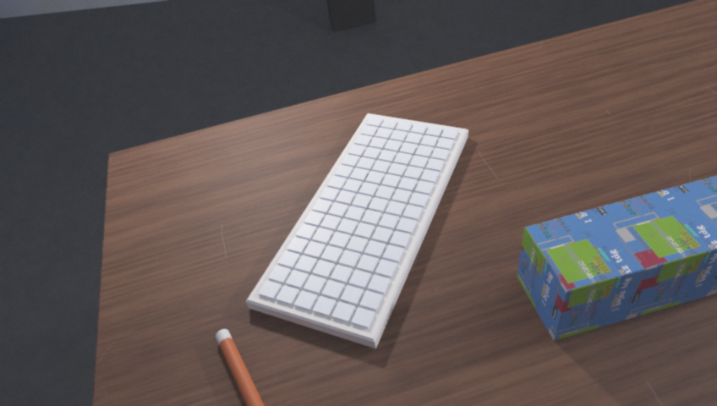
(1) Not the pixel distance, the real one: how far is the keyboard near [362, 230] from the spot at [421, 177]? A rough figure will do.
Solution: The vector from the keyboard near [362, 230] to the spot at [421, 177] has a length of 10 cm.
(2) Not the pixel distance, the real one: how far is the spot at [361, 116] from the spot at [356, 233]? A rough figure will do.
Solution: The vector from the spot at [361, 116] to the spot at [356, 233] has a length of 22 cm.
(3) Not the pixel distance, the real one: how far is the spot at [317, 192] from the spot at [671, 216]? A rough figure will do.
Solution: The vector from the spot at [317, 192] to the spot at [671, 216] has a length of 34 cm.
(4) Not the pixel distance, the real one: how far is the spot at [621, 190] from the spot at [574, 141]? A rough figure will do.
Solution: The vector from the spot at [621, 190] to the spot at [574, 141] has a length of 9 cm.
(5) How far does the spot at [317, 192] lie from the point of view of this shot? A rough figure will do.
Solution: The distance from the camera to the spot at [317, 192] is 60 cm.
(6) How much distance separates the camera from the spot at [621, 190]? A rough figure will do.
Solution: Along the camera's viewing axis, the spot at [621, 190] is 57 cm out.
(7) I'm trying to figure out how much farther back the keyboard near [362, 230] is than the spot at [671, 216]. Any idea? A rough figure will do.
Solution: With the spot at [671, 216] set to zero depth, the keyboard near [362, 230] sits at 10 cm.
